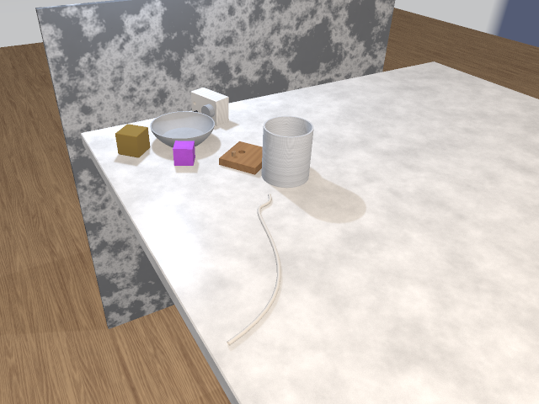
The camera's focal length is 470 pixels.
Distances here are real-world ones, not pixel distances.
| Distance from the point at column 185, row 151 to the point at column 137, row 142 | 10.5 centimetres |
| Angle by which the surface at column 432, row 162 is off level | 0 deg |
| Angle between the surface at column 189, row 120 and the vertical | 37 deg |
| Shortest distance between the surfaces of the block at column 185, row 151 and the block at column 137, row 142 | 7.1 centimetres |
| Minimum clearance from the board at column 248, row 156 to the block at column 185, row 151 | 5.1 centimetres |
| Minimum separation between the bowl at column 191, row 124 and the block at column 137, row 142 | 0.8 centimetres |
